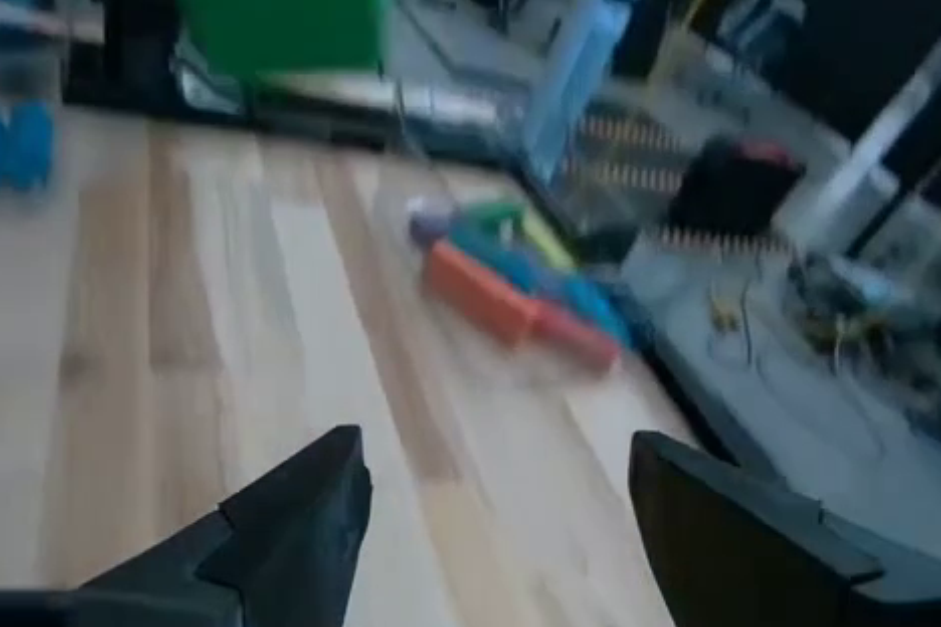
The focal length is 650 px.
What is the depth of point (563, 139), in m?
2.167
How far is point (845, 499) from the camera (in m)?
2.128
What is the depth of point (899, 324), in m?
3.076
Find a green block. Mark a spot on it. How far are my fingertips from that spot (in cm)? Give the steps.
Where the fingertips would meet: at (510, 456), depth ≈ 10.9 cm
Green block: at (292, 25), depth ≈ 10.0 cm
Forward = object depth - fingertip depth = 10.0 - 10.9 = -0.9 cm
Right of the fingertips ≈ -3.4 cm
Down from the fingertips ≈ -6.8 cm
Straight-line distance = sqrt(forward^2 + right^2 + down^2) = sqrt((-0.9)^2 + (-3.4)^2 + (-6.8)^2) = 7.7 cm
